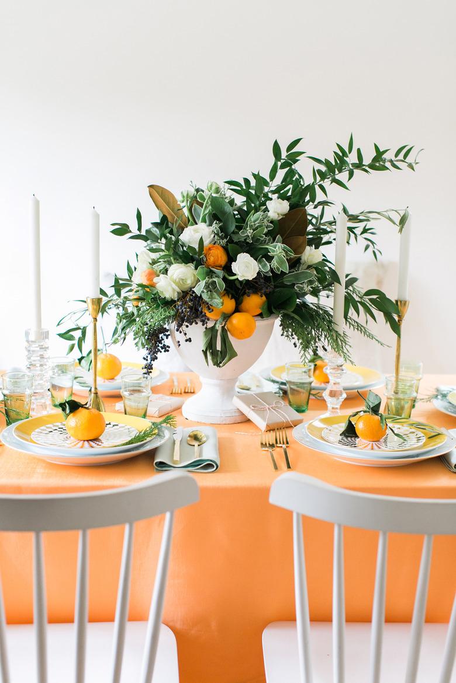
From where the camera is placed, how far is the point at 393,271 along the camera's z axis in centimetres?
303

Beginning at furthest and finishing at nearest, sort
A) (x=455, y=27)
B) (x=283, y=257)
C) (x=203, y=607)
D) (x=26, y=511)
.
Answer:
(x=455, y=27) > (x=283, y=257) > (x=203, y=607) > (x=26, y=511)

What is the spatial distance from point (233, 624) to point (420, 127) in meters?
2.75

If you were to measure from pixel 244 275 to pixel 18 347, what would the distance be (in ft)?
7.59

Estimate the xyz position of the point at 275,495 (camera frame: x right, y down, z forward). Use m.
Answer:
(0.06, 0.20, 0.76)

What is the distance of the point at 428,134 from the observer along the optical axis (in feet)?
10.1

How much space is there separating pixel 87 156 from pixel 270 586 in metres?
2.63

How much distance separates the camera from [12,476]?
109cm

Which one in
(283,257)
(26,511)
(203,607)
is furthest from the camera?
(283,257)

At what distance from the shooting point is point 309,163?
10.1 ft

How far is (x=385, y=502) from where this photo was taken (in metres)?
0.73

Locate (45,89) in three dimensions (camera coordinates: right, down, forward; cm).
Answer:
(-95, -131, 309)

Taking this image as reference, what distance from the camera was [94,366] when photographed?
1.45 meters

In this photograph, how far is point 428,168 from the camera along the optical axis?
3098mm

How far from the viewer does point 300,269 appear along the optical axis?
145 centimetres

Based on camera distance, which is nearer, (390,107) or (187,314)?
(187,314)

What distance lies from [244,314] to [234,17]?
2326mm

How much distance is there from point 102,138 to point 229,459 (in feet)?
7.91

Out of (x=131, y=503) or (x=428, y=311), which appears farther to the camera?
(x=428, y=311)

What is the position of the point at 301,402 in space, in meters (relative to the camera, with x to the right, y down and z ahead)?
(0.19, 0.16, 1.56)

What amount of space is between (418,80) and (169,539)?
116 inches

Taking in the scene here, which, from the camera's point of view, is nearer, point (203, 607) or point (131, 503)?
point (131, 503)

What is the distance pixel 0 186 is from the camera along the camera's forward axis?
10.4 feet
